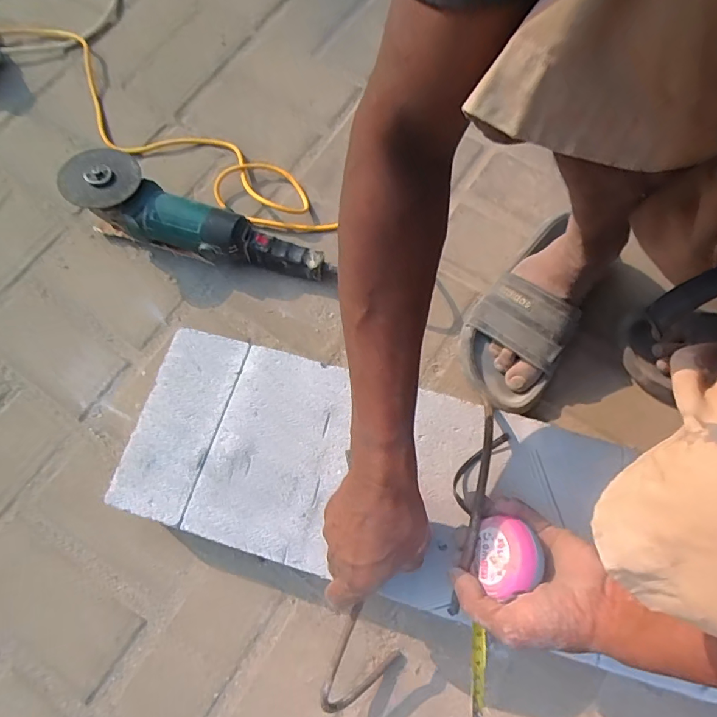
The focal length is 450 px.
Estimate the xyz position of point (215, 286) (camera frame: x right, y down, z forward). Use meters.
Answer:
(-0.192, -0.097, 0.603)

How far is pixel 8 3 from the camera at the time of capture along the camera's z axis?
0.775m

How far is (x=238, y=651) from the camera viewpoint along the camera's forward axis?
1.533ft

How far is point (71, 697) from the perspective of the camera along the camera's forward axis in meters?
0.447

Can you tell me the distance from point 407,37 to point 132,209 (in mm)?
443

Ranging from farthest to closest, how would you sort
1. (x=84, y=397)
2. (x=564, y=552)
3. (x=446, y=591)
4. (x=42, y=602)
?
(x=84, y=397), (x=42, y=602), (x=446, y=591), (x=564, y=552)

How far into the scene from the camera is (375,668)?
46.3cm

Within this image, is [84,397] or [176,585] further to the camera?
[84,397]

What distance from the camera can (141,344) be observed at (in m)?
0.574

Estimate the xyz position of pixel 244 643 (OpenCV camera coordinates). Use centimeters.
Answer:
(-11.9, 29.9, 47.0)

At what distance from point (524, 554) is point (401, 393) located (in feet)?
0.546

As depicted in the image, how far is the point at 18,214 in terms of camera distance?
24.36 inches

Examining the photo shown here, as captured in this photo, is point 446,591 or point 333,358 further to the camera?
point 333,358

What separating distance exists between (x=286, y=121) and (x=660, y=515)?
691 mm

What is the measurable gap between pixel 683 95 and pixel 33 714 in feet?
2.291

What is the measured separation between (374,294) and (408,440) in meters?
0.109

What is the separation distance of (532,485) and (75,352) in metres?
0.559

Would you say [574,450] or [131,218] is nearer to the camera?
[574,450]

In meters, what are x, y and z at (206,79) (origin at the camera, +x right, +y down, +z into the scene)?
(-0.241, -0.442, 0.710)

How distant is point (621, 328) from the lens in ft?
1.759

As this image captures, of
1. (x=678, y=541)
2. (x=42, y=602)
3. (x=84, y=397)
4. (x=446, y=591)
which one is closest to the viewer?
(x=678, y=541)

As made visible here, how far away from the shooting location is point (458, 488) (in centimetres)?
44.3

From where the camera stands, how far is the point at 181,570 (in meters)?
0.490
